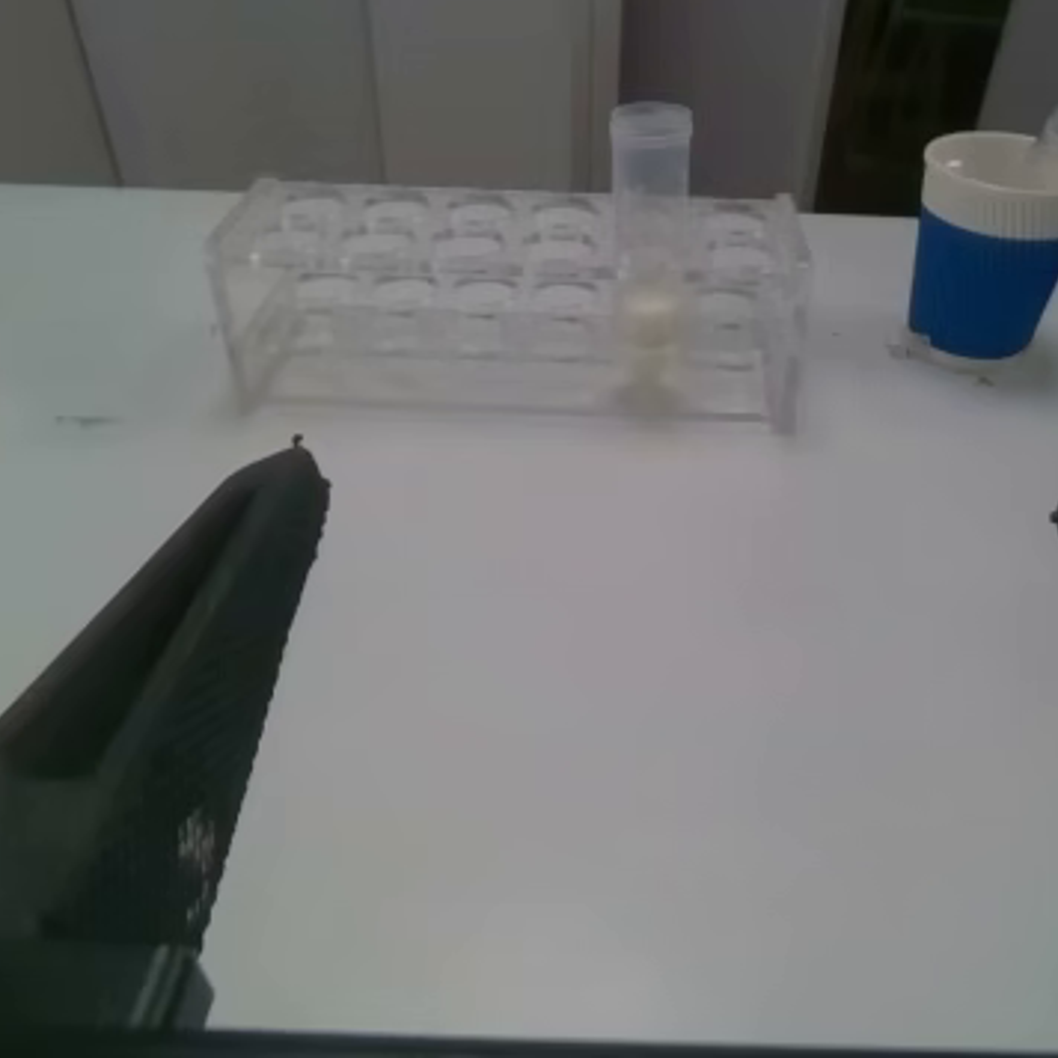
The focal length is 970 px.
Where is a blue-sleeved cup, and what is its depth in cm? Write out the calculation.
Pixel: (1005, 215)
Endpoints: (932, 358), (1029, 137)
Span in pixels = sqrt((1029 - 932)^2 + (358 - 137)^2) = 241 px
Actual span: about 10.6 cm
Depth = focal length * actual span / span in pixels = 970 * 10.6 / 241 = 42.7 cm
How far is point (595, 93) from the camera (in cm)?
105.2
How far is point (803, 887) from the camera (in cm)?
25.3
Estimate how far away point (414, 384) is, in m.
0.42
